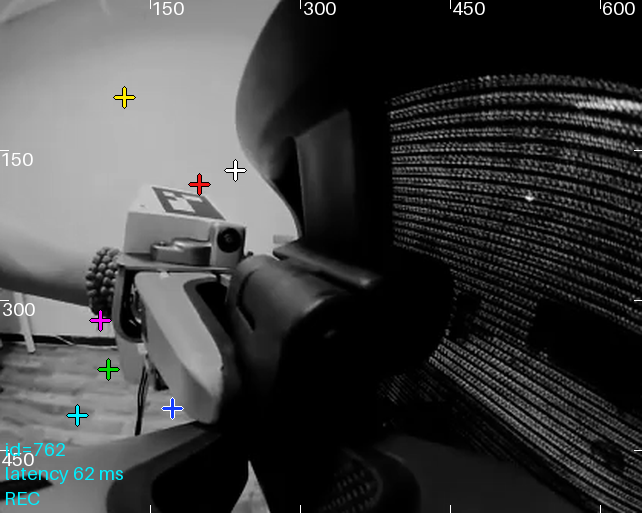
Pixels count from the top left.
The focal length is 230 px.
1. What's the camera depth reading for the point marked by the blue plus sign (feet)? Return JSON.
{"estimate_ft": 3.5}
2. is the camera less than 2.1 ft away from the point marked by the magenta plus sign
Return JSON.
{"estimate": false}
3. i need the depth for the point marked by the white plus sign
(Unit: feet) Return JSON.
{"estimate_ft": 5.8}
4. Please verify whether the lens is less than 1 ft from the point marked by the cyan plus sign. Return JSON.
{"estimate": false}
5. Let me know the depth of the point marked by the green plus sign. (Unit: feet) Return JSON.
{"estimate_ft": 3.9}
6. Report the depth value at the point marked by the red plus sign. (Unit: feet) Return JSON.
{"estimate_ft": 5.5}
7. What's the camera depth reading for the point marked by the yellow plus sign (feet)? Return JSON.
{"estimate_ft": 4.3}
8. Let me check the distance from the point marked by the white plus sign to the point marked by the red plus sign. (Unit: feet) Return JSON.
{"estimate_ft": 1.0}
